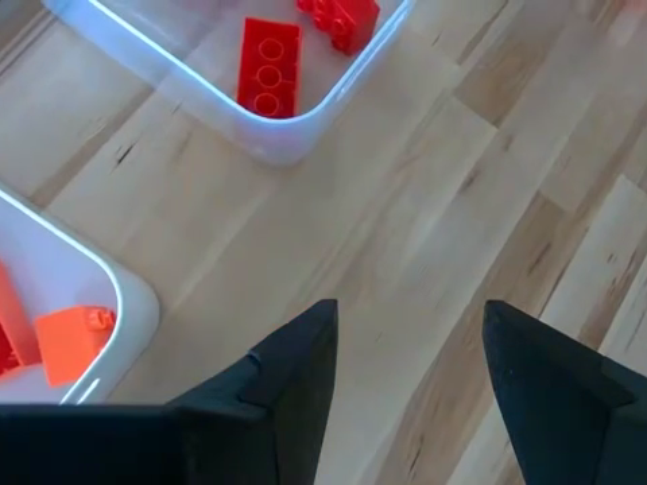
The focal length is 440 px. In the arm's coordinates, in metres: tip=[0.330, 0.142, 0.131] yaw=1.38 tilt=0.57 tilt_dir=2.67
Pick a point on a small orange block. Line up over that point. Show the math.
Small orange block: pixel (73, 330)
Going straight down, the gripper lands at: (353, 329)
Error right in the picture: about -0.126 m
Error up in the picture: about -0.001 m
Picture right, in the arm's axes = (cos(yaw), sin(yaw)) = (cos(1.38), sin(1.38)) = (0.190, 0.982)
Picture up, in the arm's axes = (-sin(yaw), cos(yaw)) = (-0.982, 0.190)
Move = error right * picture right + error up * picture up = -0.126 * (0.190, 0.982) + (-0.001) * (-0.982, 0.190) = (-0.023, -0.124) m
Goal = tip + move = (0.330, 0.142) + (-0.023, -0.124) = (0.307, 0.018) m
Distance to move = sqrt((-0.023)^2 + (-0.124)^2) = 0.126 m
Lined up already (within 0.02 m)? 0.126 >= 0.02, so no
